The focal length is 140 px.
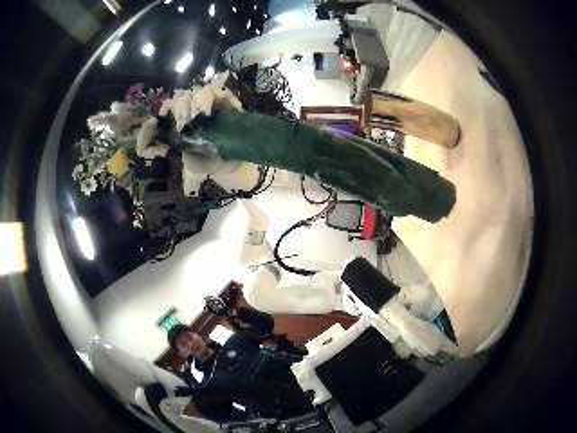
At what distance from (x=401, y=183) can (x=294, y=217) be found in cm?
227.3

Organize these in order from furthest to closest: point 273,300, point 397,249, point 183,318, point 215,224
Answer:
point 215,224
point 397,249
point 183,318
point 273,300

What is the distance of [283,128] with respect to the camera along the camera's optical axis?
0.242ft

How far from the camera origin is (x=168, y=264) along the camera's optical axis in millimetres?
1636

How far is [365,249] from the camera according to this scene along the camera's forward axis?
6.391ft

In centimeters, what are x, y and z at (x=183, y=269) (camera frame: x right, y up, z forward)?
(-147.5, -83.1, 161.6)

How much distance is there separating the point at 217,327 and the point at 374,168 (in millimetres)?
1870

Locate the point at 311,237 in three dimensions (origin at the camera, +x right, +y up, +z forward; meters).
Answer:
(0.423, -0.380, 2.095)

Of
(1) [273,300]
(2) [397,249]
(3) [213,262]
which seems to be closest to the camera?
(1) [273,300]

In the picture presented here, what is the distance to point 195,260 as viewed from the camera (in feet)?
5.98

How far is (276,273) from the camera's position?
0.46m

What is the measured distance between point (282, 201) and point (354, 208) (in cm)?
129.7

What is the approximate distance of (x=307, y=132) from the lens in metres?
0.07

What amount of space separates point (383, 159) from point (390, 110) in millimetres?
304

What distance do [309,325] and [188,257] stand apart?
2.00 m

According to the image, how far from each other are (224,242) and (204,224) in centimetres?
74.6

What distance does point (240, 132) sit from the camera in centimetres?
8.1

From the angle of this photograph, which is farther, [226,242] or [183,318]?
[226,242]

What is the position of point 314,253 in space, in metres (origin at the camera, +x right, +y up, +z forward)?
(0.450, -0.595, 1.934)

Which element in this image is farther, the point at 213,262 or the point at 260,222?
the point at 213,262

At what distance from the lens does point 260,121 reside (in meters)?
0.08

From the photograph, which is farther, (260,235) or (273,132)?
(260,235)

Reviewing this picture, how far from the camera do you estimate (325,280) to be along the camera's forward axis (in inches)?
16.24
